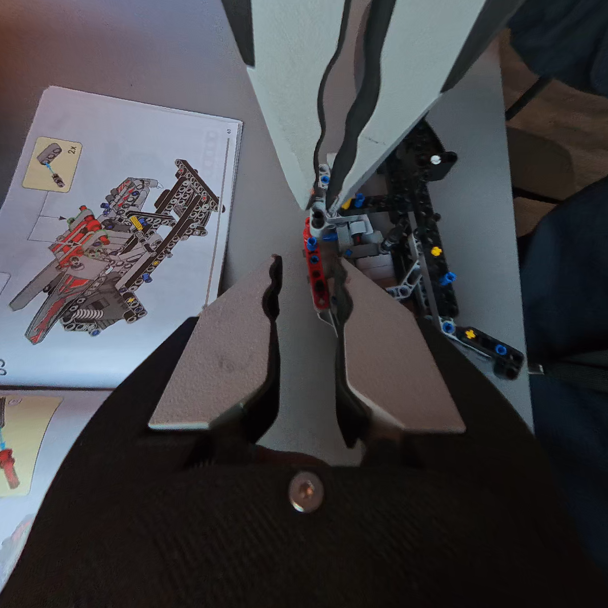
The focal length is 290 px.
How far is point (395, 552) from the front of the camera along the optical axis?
0.149ft

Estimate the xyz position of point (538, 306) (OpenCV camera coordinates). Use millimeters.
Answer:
(210, 1, 258)

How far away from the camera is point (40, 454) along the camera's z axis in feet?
0.45

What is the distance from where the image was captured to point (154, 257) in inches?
6.98

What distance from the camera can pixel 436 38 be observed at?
0.08 meters

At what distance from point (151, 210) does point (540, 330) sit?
1.057ft

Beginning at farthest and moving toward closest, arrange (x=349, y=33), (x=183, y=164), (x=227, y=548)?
(x=349, y=33), (x=183, y=164), (x=227, y=548)

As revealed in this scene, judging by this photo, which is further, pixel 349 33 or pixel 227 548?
pixel 349 33

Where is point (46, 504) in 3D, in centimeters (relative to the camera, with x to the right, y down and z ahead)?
(-4.6, 3.5, 5.6)

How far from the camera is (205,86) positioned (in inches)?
8.46

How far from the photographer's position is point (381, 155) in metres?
0.11

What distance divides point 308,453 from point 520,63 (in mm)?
2225

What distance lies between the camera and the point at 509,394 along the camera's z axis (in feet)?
0.68

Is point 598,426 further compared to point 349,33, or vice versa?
point 349,33

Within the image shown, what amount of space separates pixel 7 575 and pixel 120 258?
148 millimetres

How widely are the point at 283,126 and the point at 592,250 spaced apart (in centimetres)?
27.4

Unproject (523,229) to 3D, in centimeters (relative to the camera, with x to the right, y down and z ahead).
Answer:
(88.3, -30.5, 114.0)

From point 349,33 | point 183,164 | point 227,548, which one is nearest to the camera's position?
point 227,548

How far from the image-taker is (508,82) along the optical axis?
4.658 ft

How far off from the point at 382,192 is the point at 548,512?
0.695ft

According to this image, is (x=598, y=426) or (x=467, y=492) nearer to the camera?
(x=467, y=492)

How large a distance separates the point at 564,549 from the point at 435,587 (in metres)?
0.02

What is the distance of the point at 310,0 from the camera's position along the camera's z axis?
0.07m
